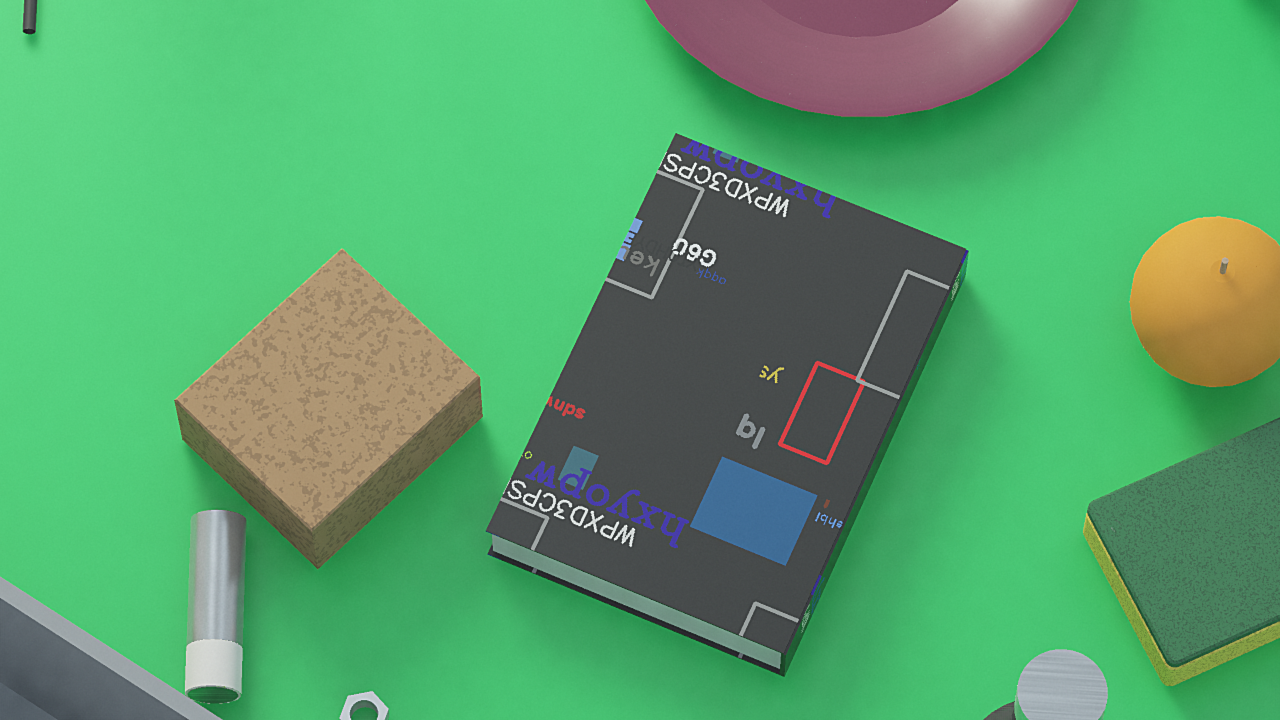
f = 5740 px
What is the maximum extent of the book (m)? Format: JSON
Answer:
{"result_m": 0.18}
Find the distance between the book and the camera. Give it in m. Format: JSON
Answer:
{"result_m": 2.16}
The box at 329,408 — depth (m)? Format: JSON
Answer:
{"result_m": 2.14}
